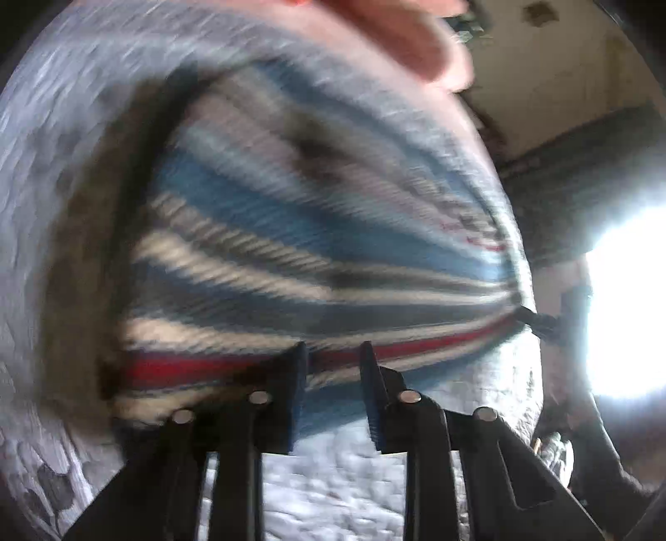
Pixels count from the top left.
**hey which is further back, the point at x=361, y=271 or the point at x=319, y=306**
The point at x=361, y=271.

**Can you tell how far the point at x=357, y=294 is from the camera, in cm?**
14.9 cm.

**What's the straight distance from the point at x=389, y=390 over to the point at x=167, y=383, in cm?**
8.0 cm.

**Distance from camera: which is greater, the point at x=493, y=237 or the point at x=172, y=373?**
The point at x=493, y=237.

